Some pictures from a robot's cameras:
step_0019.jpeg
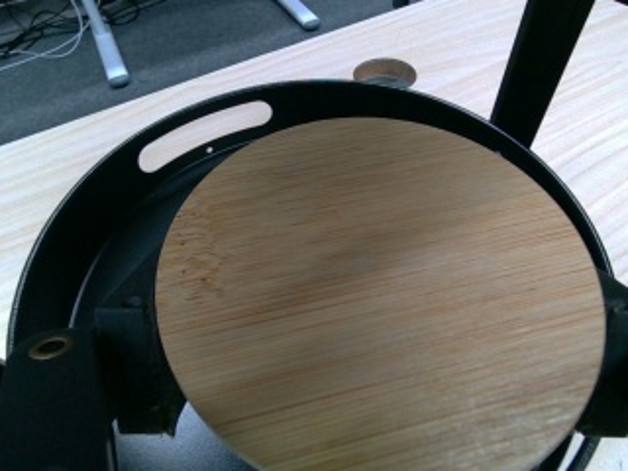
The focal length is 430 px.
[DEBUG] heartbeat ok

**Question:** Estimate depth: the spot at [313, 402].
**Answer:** 6.2 cm

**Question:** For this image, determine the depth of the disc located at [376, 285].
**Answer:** 7.1 cm

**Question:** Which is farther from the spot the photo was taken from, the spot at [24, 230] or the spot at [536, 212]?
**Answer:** the spot at [24, 230]

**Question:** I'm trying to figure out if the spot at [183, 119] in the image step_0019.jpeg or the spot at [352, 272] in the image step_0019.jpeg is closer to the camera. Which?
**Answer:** the spot at [352, 272] in the image step_0019.jpeg

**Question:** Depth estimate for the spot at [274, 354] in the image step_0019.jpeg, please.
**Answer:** 6.6 cm

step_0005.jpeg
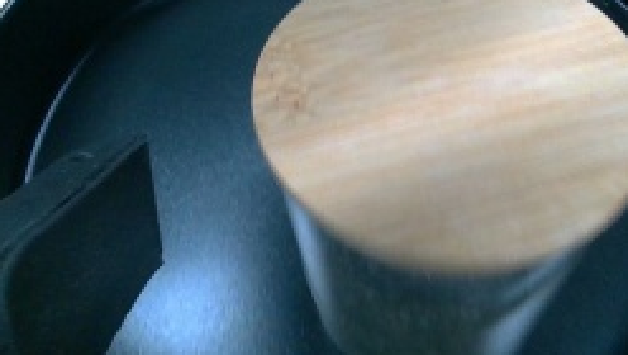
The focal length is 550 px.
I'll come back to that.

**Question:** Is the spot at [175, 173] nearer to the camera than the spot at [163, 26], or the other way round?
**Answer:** the spot at [175, 173]

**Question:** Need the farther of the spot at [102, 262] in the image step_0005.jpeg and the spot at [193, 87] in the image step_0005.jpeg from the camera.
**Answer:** the spot at [193, 87] in the image step_0005.jpeg

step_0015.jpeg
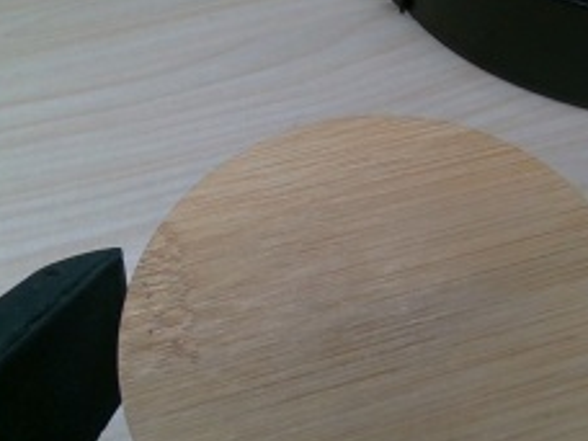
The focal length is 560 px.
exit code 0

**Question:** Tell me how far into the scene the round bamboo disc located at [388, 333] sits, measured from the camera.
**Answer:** 7.2 cm

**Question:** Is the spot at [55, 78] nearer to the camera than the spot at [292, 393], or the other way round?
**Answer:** the spot at [292, 393]

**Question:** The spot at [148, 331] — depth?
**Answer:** 7.7 cm

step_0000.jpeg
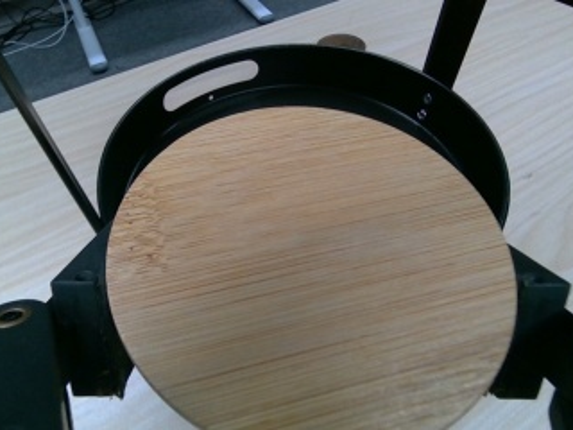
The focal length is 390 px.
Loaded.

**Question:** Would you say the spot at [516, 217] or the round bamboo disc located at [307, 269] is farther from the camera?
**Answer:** the spot at [516, 217]

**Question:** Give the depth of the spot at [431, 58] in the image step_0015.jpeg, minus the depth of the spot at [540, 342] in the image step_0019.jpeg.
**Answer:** 16.5 cm

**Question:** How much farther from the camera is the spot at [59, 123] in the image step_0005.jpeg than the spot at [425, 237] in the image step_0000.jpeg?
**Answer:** 13.9 cm

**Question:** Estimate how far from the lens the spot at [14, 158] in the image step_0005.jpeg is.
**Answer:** 19.7 cm

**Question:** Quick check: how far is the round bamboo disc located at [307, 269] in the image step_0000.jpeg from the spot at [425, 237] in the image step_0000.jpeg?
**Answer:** 2.4 cm

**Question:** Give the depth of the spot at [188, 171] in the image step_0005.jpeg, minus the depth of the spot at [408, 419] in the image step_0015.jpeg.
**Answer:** 13.2 cm

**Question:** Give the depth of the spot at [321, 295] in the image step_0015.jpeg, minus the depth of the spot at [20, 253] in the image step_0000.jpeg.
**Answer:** -17.0 cm

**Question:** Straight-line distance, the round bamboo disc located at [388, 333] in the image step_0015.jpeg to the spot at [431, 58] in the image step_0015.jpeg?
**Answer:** 18.5 cm

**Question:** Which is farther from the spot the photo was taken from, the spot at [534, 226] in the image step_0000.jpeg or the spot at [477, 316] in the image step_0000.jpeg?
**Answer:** the spot at [534, 226] in the image step_0000.jpeg

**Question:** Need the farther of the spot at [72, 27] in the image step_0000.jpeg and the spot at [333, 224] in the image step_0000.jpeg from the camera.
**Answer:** the spot at [72, 27] in the image step_0000.jpeg

